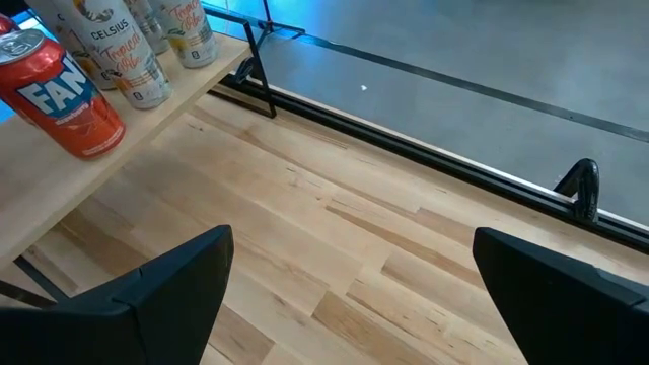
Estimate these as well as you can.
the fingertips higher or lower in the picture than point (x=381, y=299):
higher
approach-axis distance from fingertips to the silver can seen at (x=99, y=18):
258 mm
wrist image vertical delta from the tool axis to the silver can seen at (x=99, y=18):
94 mm up
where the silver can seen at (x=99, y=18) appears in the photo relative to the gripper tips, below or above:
above
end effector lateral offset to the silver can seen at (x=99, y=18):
238 mm left
